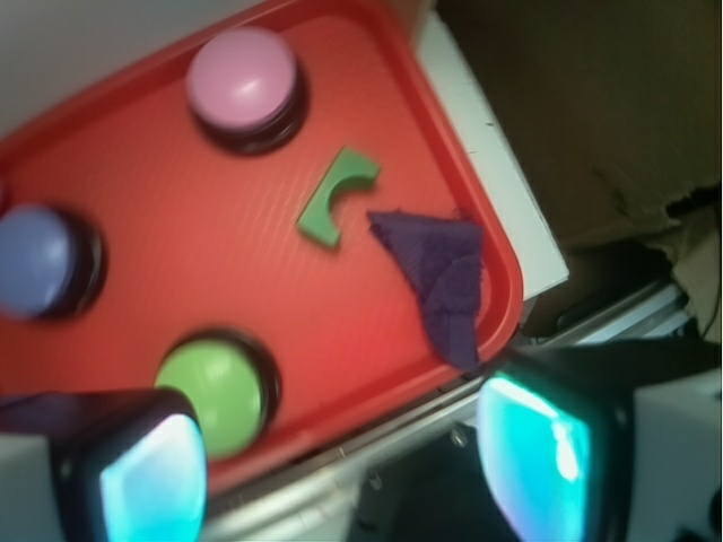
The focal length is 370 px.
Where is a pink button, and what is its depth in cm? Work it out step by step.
Position in the image: (242, 73)
Edges: (203, 117), (282, 38)
Span in the image = sqrt((282 - 203)**2 + (117 - 38)**2) = 112 px
Actual span ~ 7.5 cm
Depth = focal length * actual span / span in the image = 370 * 7.5 / 112 = 24.8 cm
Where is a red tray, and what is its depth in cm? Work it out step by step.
Position in the image: (197, 219)
Edges: (132, 66), (317, 445)
Span in the image = sqrt((317 - 132)**2 + (445 - 66)**2) = 422 px
Actual span ~ 30.4 cm
Depth = focal length * actual span / span in the image = 370 * 30.4 / 422 = 26.7 cm
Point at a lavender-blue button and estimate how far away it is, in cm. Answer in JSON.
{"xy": [38, 251], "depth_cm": 23.5}
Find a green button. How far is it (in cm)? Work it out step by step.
Position in the image: (207, 369)
Edges: (182, 345), (252, 440)
Span in the image = sqrt((252 - 182)**2 + (440 - 345)**2) = 118 px
Actual span ~ 7.5 cm
Depth = focal length * actual span / span in the image = 370 * 7.5 / 118 = 23.5 cm
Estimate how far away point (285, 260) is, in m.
0.266
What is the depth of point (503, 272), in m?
0.251
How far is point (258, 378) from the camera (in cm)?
23.4
